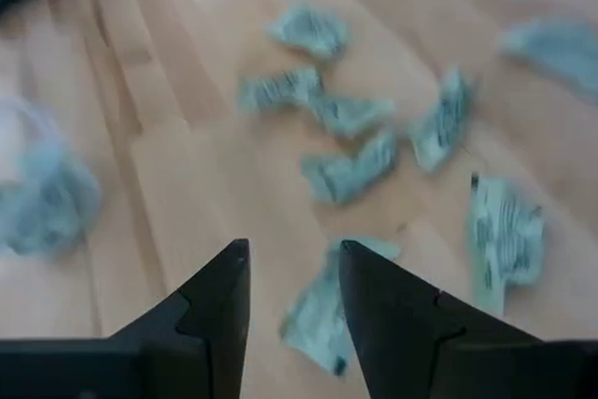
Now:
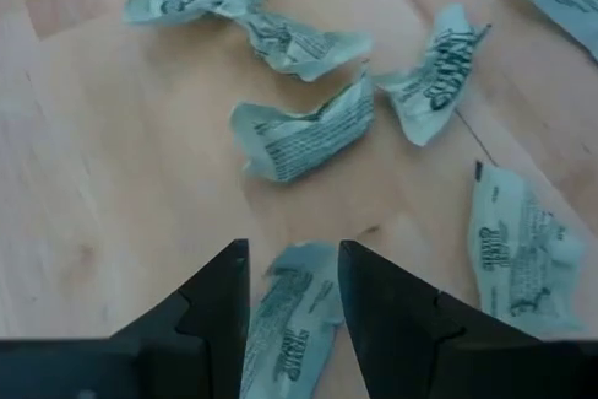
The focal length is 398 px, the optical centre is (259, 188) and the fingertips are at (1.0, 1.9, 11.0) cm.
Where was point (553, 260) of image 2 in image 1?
[522, 237]
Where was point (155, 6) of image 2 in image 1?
[254, 103]
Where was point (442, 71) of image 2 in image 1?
[444, 117]
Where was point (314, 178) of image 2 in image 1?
[358, 199]
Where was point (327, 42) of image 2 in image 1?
[362, 108]
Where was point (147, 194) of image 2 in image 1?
[253, 218]
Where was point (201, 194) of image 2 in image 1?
[286, 216]
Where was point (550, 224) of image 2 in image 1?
[519, 213]
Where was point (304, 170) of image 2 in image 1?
[350, 194]
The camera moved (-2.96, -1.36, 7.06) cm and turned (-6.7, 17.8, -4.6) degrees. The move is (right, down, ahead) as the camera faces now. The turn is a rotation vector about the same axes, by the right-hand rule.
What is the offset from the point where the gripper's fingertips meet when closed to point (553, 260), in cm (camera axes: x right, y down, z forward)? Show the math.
Same point in image 1: (522, 237)
Lens distortion: small
Without the rotation = (522, 237) rotated by (6.7, -17.8, 4.6) degrees = (367, 200)
Parallax in x = 367 - 553 = -186 px
Pixels from centre = 367 - 259 = 108 px
Depth = (focal length * move right - pixels from centre * move ahead) / parallax = (398 * (-2.96) - 108 * 7.06) / (-186) = (-1178.08 - 762.48) / (-186) = -1940.56 / (-186) = 10.4 cm
Right of the camera = (x - centre x) * depth / focal length = (553 - 259) * 10.4 / 398 = 7.7 cm
Down from the camera = (y - centre y) * depth / focal length = (260 - 188) * 10.4 / 398 = 1.9 cm
Offset = (right, down, depth) - fingertips = (7.7, 1.9, 10.4) - (1.0, 1.9, 11.0) = (6.7, 0.0, -0.6) cm
Between the fingers? no
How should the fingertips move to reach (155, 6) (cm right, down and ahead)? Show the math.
Same point in image 1: (254, 103)
Lens distortion: small
Without the rotation = (254, 103) rotated by (6.7, -17.8, 4.6) degrees = (133, 41)
Parallax in y = 41 - 6 = 35 px
Pixels from centre = 41 - 188 = -147 px
Depth = (focal length * move down - pixels from centre * move ahead) / parallax = (398 * (-1.36) - (-147) * 7.06) / 35 = (-541.28 - (-1037.82)) / 35 = 496.54 / 35 = 14.2 cm
Right of the camera = (x - centre x) * depth / focal length = (155 - 259) * 14.2 / 398 = -3.7 cm
Down from the camera = (y - centre y) * depth / focal length = (6 - 188) * 14.2 / 398 = -6.5 cm
Offset = (right, down, depth) - fingertips = (-3.7, -6.5, 14.2) - (1.0, 1.9, 11.0) = (-4.7, -8.4, 3.2) cm
Between the fingers? no
